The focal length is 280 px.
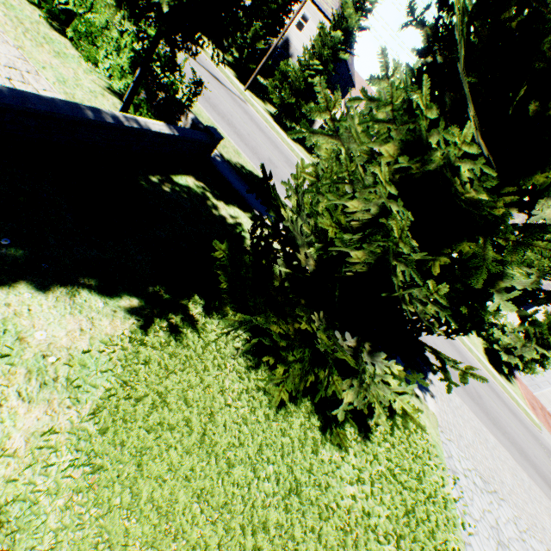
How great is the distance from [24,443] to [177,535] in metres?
1.67

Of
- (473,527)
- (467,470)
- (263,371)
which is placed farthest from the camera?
(467,470)

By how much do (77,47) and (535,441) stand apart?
28.8 metres

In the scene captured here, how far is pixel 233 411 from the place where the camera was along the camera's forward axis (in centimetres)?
389

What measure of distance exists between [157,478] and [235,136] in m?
12.8

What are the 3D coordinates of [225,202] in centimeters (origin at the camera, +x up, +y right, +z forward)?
(206, -143, 780)

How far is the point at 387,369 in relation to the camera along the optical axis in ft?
12.9

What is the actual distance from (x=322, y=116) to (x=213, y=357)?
3625mm

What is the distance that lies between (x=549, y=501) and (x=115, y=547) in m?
17.4

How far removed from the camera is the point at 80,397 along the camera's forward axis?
2855 mm

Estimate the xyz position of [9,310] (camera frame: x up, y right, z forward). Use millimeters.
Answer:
(-365, -2792, 2887)

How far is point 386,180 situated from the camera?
2648 millimetres

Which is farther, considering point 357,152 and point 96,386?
point 357,152

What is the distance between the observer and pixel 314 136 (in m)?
3.46

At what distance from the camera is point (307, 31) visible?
26.1 meters

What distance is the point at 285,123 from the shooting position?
75.7 ft

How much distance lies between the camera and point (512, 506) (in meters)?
8.70

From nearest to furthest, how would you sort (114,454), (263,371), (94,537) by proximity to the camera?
(94,537) → (114,454) → (263,371)

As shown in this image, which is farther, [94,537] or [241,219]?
[241,219]

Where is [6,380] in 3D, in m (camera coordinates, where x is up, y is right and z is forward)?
(-0.98, -2.49, 2.55)

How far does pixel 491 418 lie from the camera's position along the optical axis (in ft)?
43.3

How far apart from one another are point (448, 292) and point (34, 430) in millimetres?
4657

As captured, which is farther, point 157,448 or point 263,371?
point 263,371
